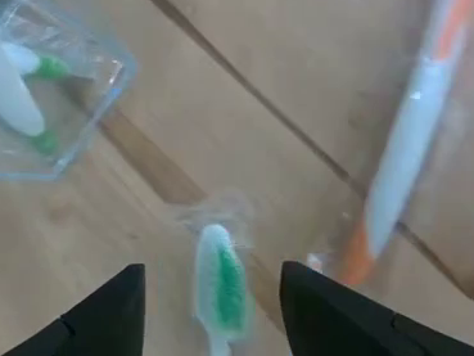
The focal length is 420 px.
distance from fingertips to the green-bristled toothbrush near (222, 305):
2.3 cm
